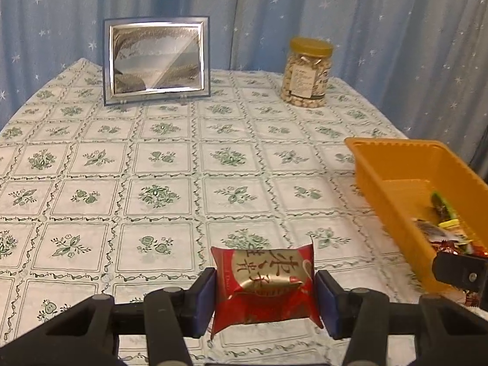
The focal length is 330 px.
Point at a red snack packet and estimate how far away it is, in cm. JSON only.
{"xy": [262, 286], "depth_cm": 13.6}
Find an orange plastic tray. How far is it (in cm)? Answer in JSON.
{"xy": [398, 174], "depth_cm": 51.6}
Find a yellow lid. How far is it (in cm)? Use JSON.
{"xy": [313, 48], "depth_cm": 62.9}
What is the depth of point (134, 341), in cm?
25.0
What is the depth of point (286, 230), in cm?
39.5
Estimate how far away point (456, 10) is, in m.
0.87
